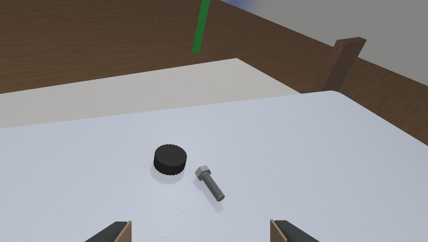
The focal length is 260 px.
Straight-line distance, the cap at (170, 159) to the bolt at (209, 182)?
A. 2 centimeters
B. 4 centimeters
Answer: B.
I want to know how far the bolt at (209, 182) is from the camera.
A. 6 centimeters
B. 3 centimeters
C. 12 centimeters
D. 23 centimeters
Answer: D.
Looking at this photo, is the point at (38, 29) or the point at (175, 183) farther from where the picture was taken?
A. the point at (175, 183)
B. the point at (38, 29)
Answer: B.
